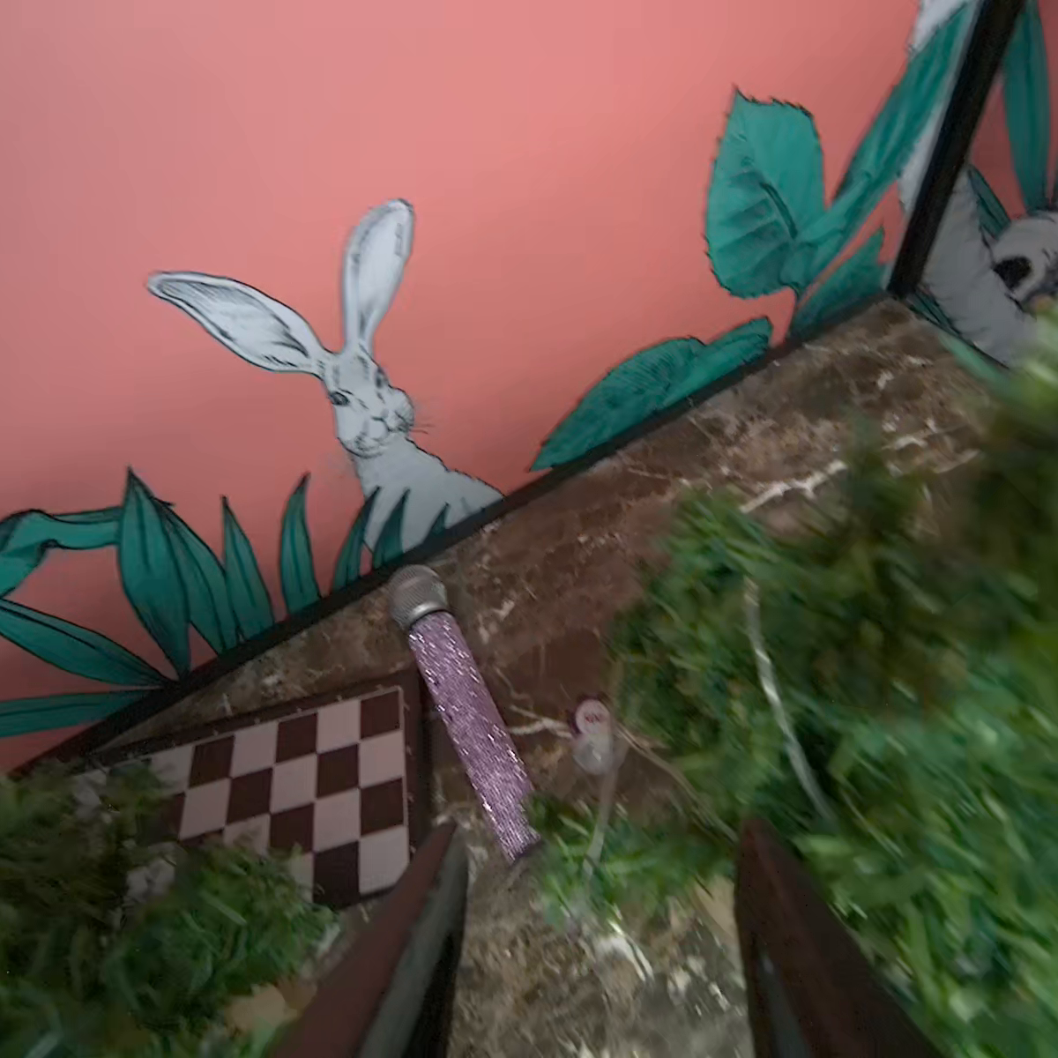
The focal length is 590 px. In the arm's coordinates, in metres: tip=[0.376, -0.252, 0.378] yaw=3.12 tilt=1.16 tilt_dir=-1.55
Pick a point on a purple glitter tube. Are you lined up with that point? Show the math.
Purple glitter tube: pixel (469, 714)
Where the gripper would land, going straight down: (645, 990)
Error right in the image ≈ -0.123 m
Error up in the image ≈ 0.153 m
Image right, in the arm's axes = (cos(yaw), sin(yaw)) = (cos(3.12), sin(3.12)) = (-1.000, 0.022)
Image up, in the arm's axes = (-sin(yaw), cos(yaw)) = (-0.022, -1.000)
Move = error right * image right + error up * image up = -0.123 * (-1.000, 0.022) + 0.153 * (-0.022, -1.000) = (0.120, -0.156) m
New position = tip + move = (0.376, -0.252) + (0.120, -0.156) = (0.496, -0.408) m
Distance to move = sqrt(0.120^2 + (-0.156)^2) = 0.197 m
Lined up (within 0.02 m)? 0.197 >= 0.02, so no
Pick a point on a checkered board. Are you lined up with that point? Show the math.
Checkered board: pixel (305, 773)
Where the gripper would land, going straight down: (645, 990)
Error right in the image ≈ -0.243 m
Error up in the image ≈ 0.118 m
Image right, in the arm's axes = (cos(yaw), sin(yaw)) = (cos(3.12), sin(3.12)) = (-1.000, 0.022)
Image up, in the arm's axes = (-sin(yaw), cos(yaw)) = (-0.022, -1.000)
Move = error right * image right + error up * image up = -0.243 * (-1.000, 0.022) + 0.118 * (-0.022, -1.000) = (0.240, -0.123) m
New position = tip + move = (0.376, -0.252) + (0.240, -0.123) = (0.616, -0.375) m
Distance to move = sqrt(0.240^2 + (-0.123)^2) = 0.270 m
Lined up (within 0.02 m)? 0.270 >= 0.02, so no
